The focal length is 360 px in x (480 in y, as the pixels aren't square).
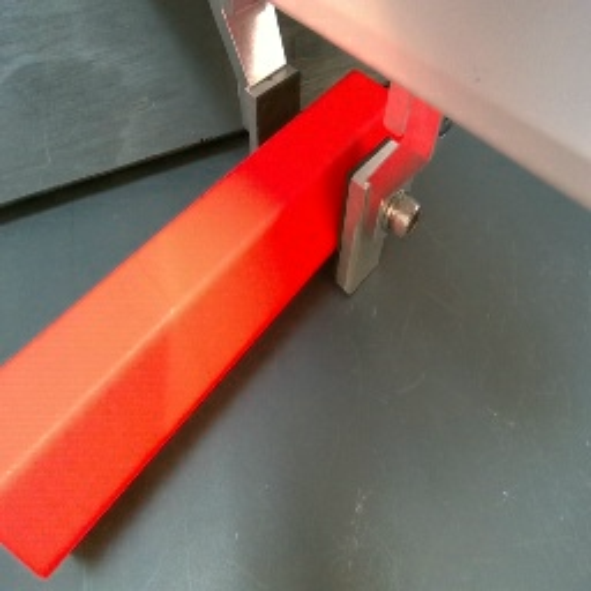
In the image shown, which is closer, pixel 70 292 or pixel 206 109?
pixel 70 292

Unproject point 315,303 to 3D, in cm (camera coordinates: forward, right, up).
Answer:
(13.7, 1.0, -0.2)

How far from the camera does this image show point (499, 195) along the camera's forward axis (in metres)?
0.161

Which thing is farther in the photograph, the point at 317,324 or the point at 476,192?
the point at 476,192

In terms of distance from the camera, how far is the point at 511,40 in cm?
5.4

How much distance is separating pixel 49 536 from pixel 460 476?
0.111 metres

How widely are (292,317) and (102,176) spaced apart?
0.106 m

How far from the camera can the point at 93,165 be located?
157 millimetres

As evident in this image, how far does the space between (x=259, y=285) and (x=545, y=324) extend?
10.6cm

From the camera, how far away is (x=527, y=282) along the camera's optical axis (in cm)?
14.0

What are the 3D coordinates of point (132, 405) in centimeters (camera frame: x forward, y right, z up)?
(9.0, -3.9, -2.0)

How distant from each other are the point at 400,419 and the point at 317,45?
0.445 ft

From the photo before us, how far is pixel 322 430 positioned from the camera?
0.115 m

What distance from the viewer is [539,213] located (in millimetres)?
156

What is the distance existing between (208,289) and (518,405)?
0.103 metres

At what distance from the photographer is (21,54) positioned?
143 millimetres

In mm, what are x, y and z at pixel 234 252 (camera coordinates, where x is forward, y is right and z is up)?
(100, -15, 9)

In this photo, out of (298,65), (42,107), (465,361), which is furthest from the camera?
(298,65)

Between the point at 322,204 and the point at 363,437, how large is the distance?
0.189ft

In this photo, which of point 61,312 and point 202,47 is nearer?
point 61,312

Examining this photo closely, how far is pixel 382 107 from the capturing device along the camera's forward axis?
0.130 meters

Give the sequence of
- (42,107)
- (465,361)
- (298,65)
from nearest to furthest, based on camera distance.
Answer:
(465,361), (42,107), (298,65)

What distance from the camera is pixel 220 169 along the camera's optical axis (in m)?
0.170
